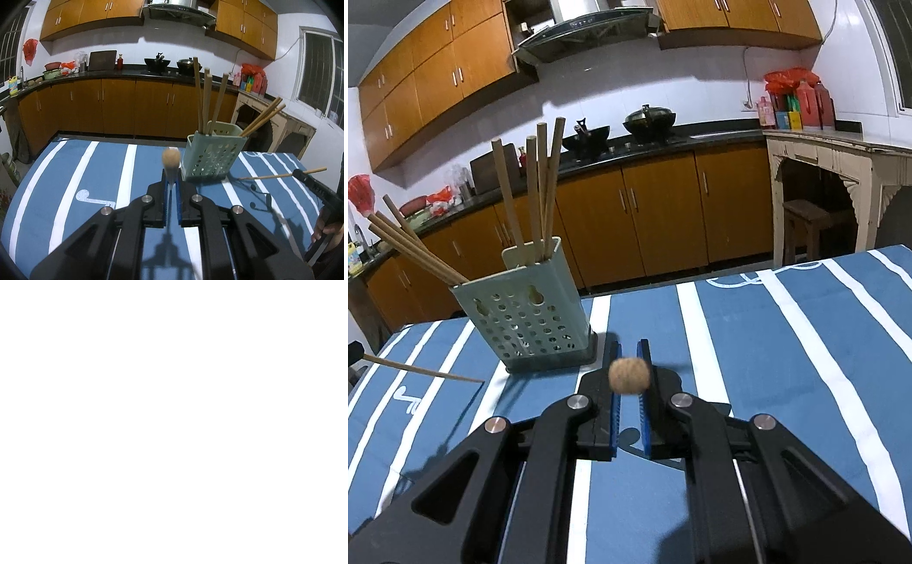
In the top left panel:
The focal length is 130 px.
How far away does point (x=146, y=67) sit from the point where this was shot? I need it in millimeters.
I'd say 1618 millimeters.

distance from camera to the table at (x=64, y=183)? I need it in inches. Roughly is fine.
Roughly 9 inches from the viewpoint.

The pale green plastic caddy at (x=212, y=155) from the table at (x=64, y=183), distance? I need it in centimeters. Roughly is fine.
Estimated: 36 centimeters.

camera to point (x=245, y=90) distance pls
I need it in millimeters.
Depth: 1728 millimeters.

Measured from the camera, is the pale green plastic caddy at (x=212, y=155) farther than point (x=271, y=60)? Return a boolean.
false

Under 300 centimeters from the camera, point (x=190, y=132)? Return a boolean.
true

